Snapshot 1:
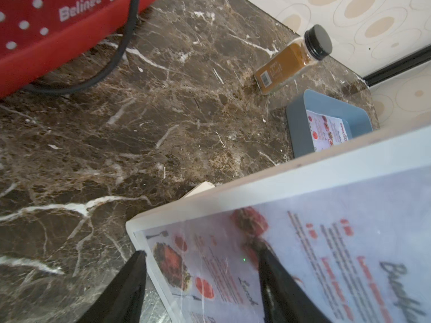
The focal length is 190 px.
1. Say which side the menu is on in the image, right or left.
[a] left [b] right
[b]
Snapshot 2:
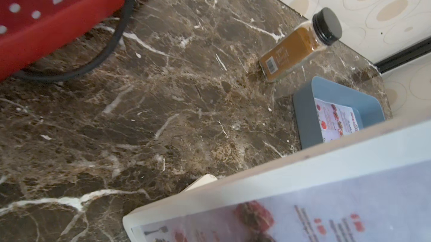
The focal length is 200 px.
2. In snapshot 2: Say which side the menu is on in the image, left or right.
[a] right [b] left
[a]
